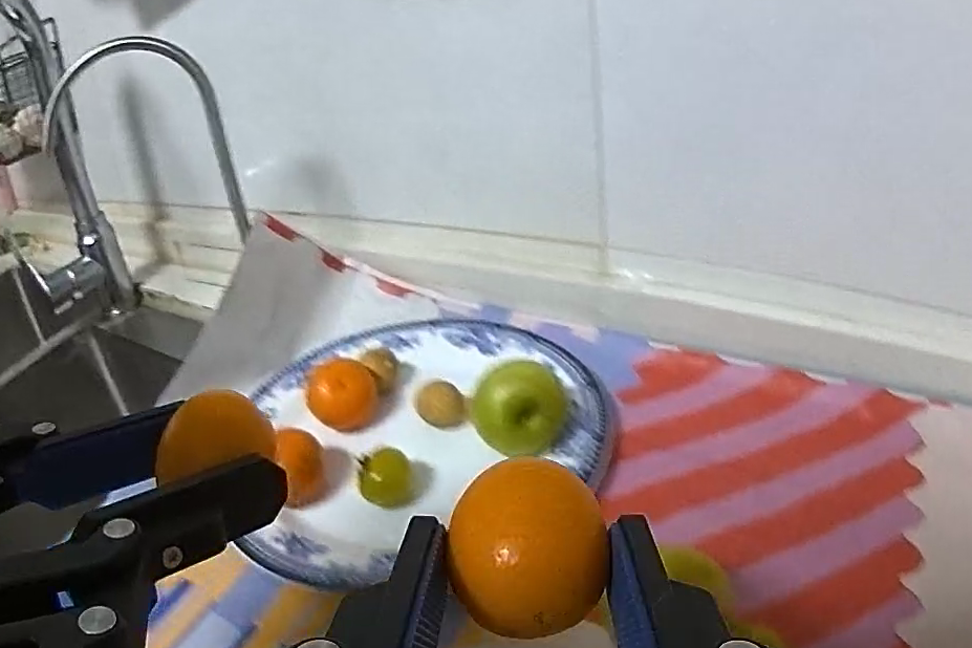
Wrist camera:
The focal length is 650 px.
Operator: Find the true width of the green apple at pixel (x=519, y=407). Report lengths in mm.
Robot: around 48 millimetres
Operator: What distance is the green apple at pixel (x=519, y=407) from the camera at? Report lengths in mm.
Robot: around 315 millimetres
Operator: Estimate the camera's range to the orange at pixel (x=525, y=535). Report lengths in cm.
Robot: around 10.6 centimetres
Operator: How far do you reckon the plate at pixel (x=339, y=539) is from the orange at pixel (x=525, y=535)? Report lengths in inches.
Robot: around 8.5 inches
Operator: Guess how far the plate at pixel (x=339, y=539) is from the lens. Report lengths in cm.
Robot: around 29.4 centimetres
